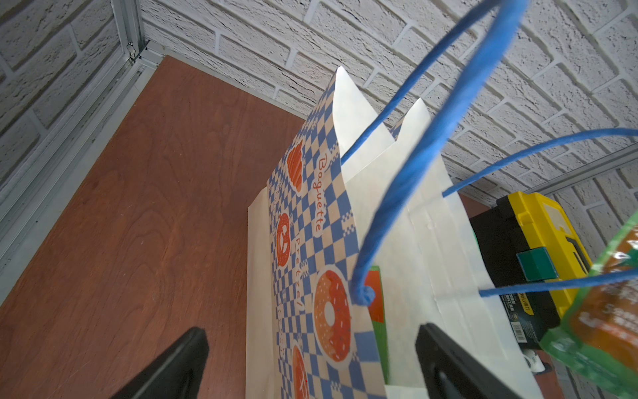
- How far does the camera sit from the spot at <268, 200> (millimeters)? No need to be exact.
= 295
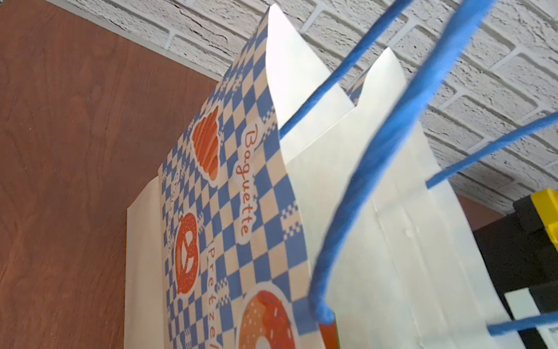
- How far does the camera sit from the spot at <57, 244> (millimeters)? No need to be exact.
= 316
